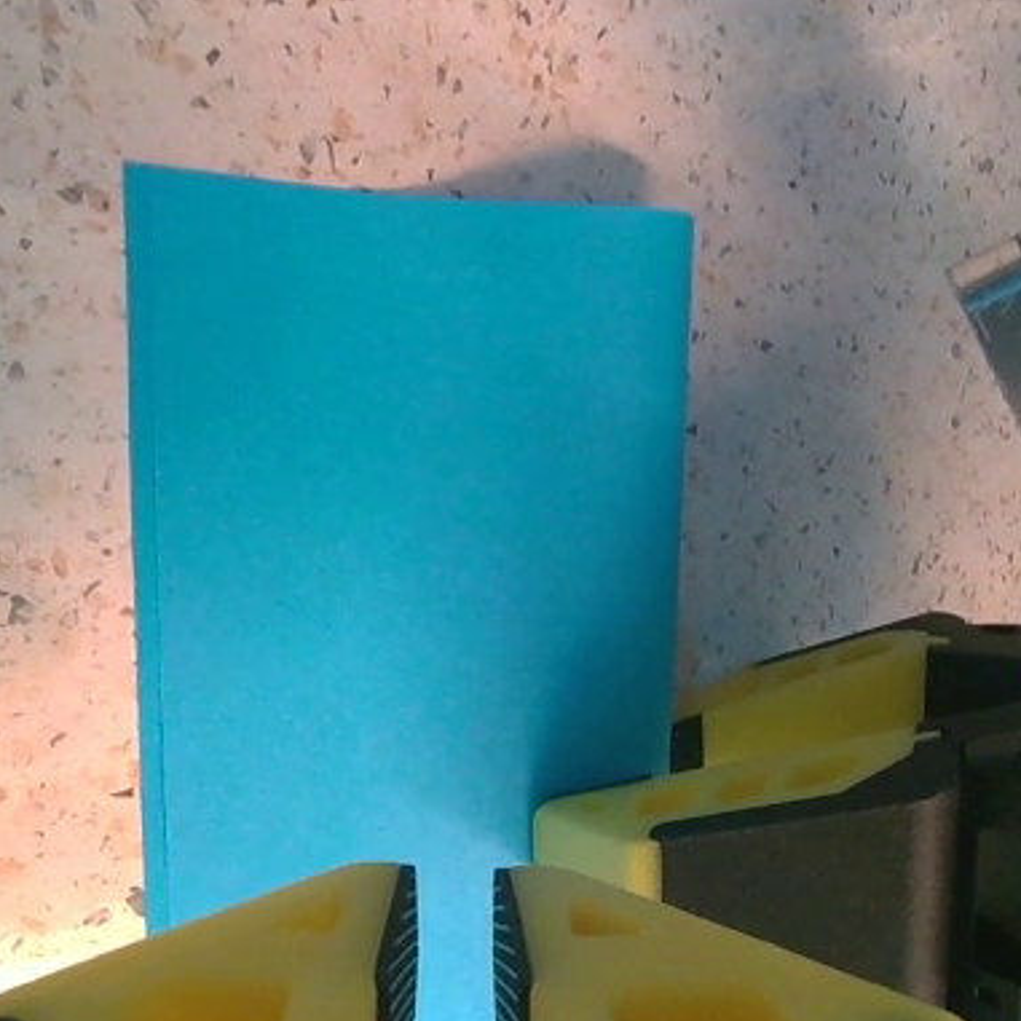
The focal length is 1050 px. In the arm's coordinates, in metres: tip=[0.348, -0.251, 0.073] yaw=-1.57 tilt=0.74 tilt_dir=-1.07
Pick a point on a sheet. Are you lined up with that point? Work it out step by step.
Sheet: at (416, 507)
Going straight down, the gripper lands at: (173, 735)
Gap right in the image ~ 0.038 m
Gap up in the image ~ 0.029 m
Image right, in the arm's axes = (cos(yaw), sin(yaw)) = (cos(-1.57), sin(-1.57)) = (0.001, -1.000)
Image up, in the arm's axes = (-sin(yaw), cos(yaw)) = (1.000, 0.001)
Move = gap right * image right + gap up * image up = 0.038 * (0.001, -1.000) + 0.029 * (1.000, 0.001) = (0.029, -0.038) m
Target = tip + move = (0.348, -0.251) + (0.029, -0.038) = (0.377, -0.289) m
Length of the move = sqrt(0.029**2 + (-0.038)**2) = 0.048 m
Lined up (within 0.02 m)? 0.048 >= 0.02, so no
